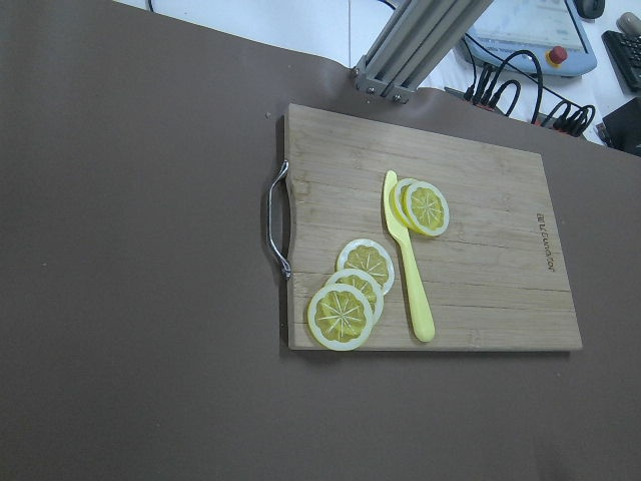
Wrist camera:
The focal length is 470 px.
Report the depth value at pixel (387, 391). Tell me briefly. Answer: The scene depth at pixel (387, 391) is 16.5 in.
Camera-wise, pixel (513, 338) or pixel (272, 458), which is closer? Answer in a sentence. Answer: Out of pixel (513, 338) and pixel (272, 458), closest to the camera is pixel (272, 458).
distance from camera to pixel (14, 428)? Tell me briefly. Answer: In camera coordinates, pixel (14, 428) has a depth of 12.3 in.
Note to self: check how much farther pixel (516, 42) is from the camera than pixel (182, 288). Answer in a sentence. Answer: The distance from the camera to pixel (516, 42) exceeds that to pixel (182, 288) by 16.1 in.
